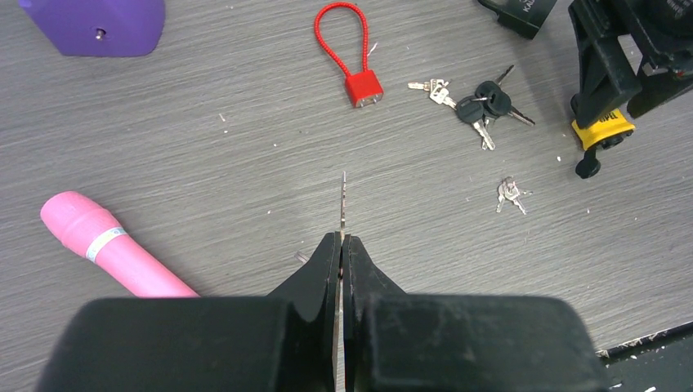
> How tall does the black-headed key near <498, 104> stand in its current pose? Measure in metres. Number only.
0.018
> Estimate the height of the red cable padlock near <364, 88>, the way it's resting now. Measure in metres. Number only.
0.019
